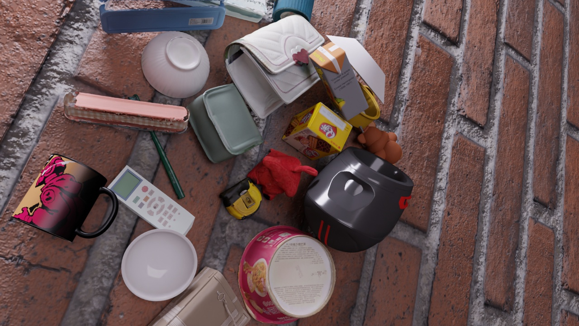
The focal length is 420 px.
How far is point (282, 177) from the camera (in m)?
0.704
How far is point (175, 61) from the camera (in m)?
0.683
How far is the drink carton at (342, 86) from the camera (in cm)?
74.8
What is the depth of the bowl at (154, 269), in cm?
64.7
